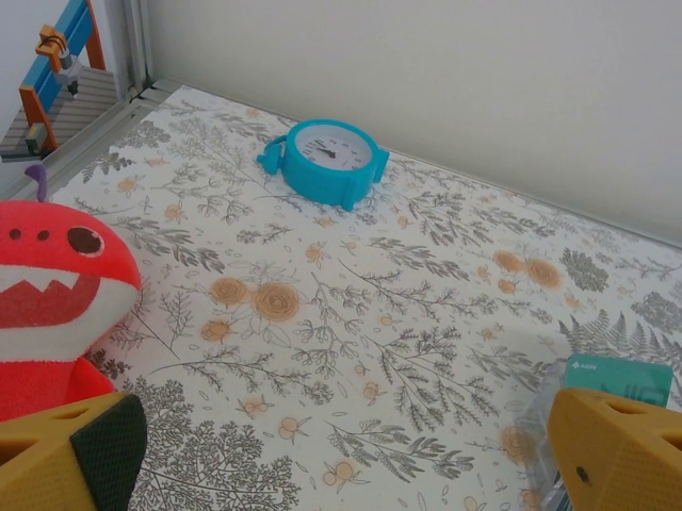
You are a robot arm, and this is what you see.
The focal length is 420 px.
The real-world distance between the point at column 449, row 214 and the point at column 337, row 433 is approximately 29.0 centimeters.
The point at column 337, row 433 appears at a camera distance of 29.8 centimeters.
The depth of the point at column 114, row 70 is 54.2 centimeters.
Of the pair the point at column 241, row 470 and the point at column 449, row 214, the one farther out is the point at column 449, row 214.
